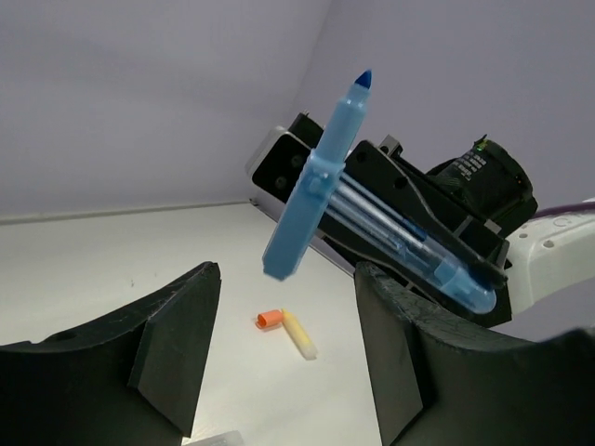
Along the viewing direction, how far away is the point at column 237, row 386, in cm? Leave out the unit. 44.9
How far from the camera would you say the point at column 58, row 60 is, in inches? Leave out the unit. 20.6
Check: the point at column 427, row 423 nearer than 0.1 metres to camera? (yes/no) Yes.
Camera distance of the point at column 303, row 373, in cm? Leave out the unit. 51.4
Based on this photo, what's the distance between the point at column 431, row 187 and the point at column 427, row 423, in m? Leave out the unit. 0.163
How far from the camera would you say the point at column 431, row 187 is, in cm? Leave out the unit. 21.2
